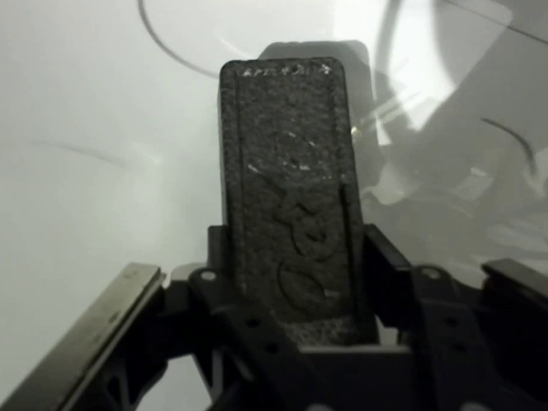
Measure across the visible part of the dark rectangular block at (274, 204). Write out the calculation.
Actual size ≈ 5.0 cm
Edge pixels: (224, 211), (358, 194)
Apparent size = sqrt((358 - 224)^2 + (211 - 194)^2) = 135 px
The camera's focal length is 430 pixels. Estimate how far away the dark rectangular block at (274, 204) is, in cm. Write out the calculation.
Distance from the camera = focal length * actual size / apparent size = 430 * 5.0 / 135 = 15.9 cm
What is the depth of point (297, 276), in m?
0.153
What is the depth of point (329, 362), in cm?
9.3
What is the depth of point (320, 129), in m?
0.166
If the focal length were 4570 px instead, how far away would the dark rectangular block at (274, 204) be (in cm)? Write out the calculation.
Distance from the camera = focal length * actual size / apparent size = 4570 * 5.0 / 135 = 169.3 cm
